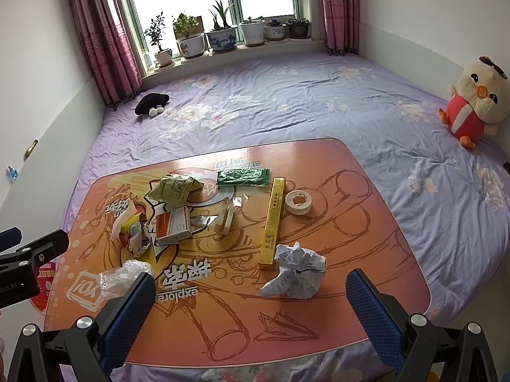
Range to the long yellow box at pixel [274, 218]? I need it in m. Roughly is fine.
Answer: about 0.31 meters
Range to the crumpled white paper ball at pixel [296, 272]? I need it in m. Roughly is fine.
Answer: about 0.23 meters
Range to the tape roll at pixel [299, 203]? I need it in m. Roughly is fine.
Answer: about 0.34 meters
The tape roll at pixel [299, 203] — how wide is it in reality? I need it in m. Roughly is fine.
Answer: about 0.04 meters
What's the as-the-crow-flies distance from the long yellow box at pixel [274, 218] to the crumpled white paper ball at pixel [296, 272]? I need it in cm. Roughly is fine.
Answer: about 10 centimeters
